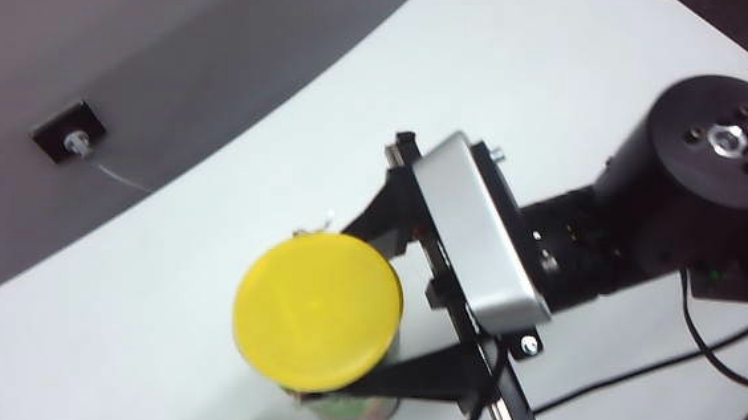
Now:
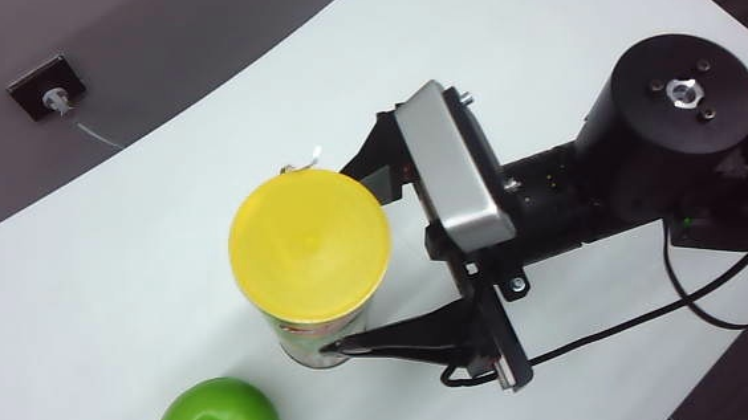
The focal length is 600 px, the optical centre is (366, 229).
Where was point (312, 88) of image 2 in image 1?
[331, 136]
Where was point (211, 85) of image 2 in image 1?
[228, 124]
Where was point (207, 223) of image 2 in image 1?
[228, 271]
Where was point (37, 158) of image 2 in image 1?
[58, 198]
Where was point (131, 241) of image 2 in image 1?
[154, 291]
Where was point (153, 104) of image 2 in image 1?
[171, 143]
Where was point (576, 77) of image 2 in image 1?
[592, 122]
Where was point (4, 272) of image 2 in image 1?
[29, 323]
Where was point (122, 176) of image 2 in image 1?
[145, 226]
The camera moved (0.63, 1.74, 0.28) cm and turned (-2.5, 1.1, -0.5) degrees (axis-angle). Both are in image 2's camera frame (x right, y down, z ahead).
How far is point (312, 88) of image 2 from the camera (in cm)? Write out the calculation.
Same point in image 1: (331, 136)
Lens distortion: small
Corrected for the turn = (331, 136) rotated by (2.5, -1.1, 0.5) degrees = (320, 108)
Parallax in y = 108 - 88 = 20 px
Pixels from centre = 108 - 229 = -121 px
Depth = (focal length · move down - pixels from centre · move ahead) / parallax = (600 · 1.74 - (-121) · 0.28) / 20 = (1044 - (-33.88)) / 20 = 1077.88 / 20 = 53.9 cm
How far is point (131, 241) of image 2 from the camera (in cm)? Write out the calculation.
Same point in image 1: (154, 291)
Lens distortion: small
Corrected for the turn = (154, 291) rotated by (2.5, -1.1, 0.5) degrees = (141, 263)
Parallax in y = 263 - 241 = 22 px
Pixels from centre = 263 - 229 = 34 px
Depth = (focal length · move down - pixels from centre · move ahead) / parallax = (600 · 1.74 - 34 · 0.28) / 22 = (1044 - 9.52) / 22 = 1034.48 / 22 = 47.0 cm
